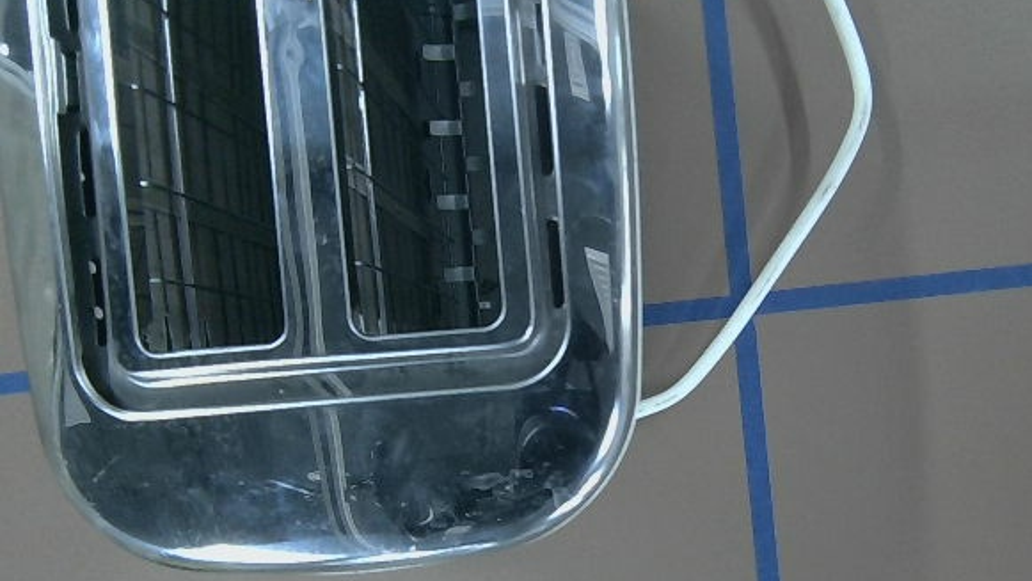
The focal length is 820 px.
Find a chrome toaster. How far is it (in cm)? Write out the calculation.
Position in the image: (336, 260)
Endpoints: (16, 273), (636, 273)
Size in the image = 636 - 16 = 620 px
Real size ≈ 15.0 cm
Depth = focal length × real size / size in the image = 820 × 15.0 / 620 = 19.8 cm
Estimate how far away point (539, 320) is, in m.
0.194
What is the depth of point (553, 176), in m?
0.193
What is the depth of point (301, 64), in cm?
19.3
